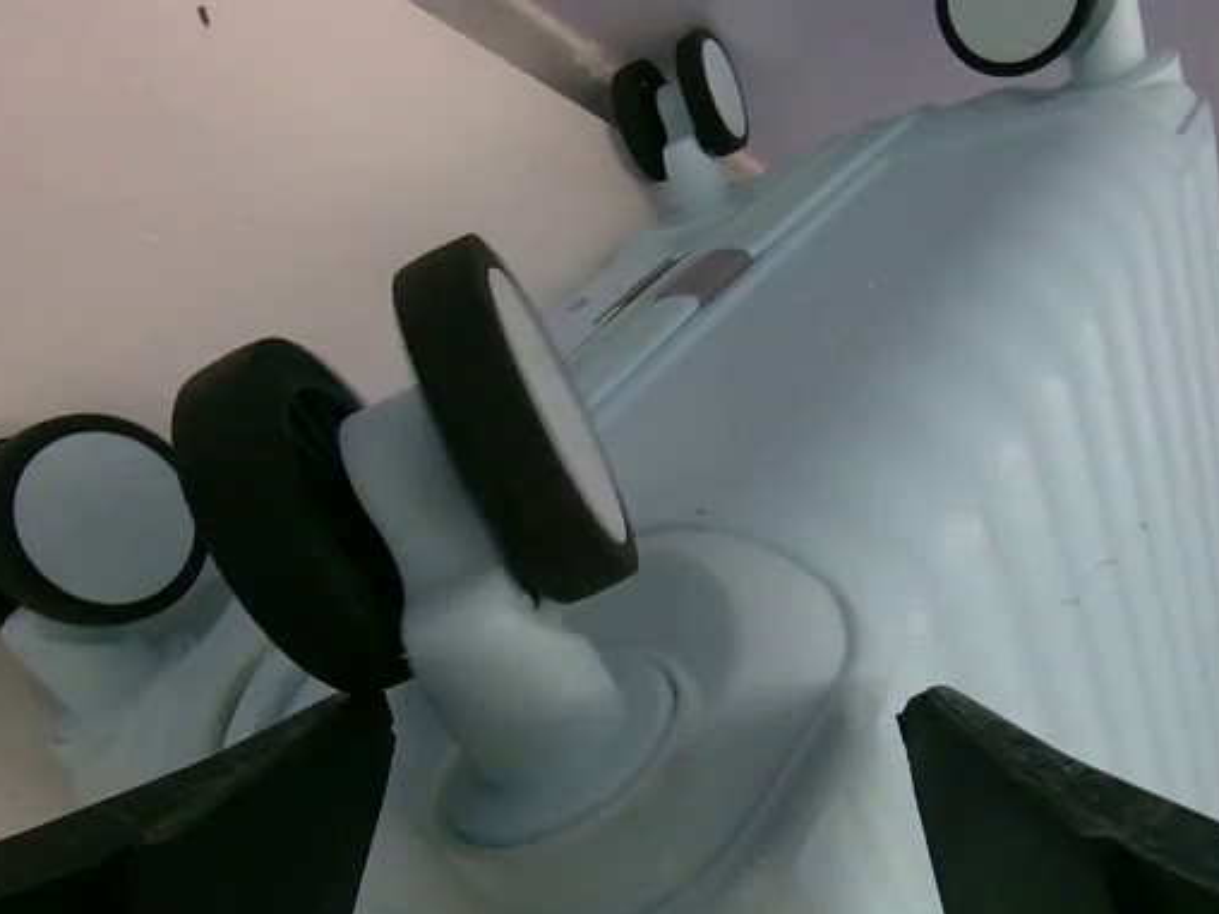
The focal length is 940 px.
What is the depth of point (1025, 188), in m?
0.258
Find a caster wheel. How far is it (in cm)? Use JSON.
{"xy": [509, 421], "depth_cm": 10.6}
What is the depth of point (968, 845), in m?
0.116
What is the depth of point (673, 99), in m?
0.423
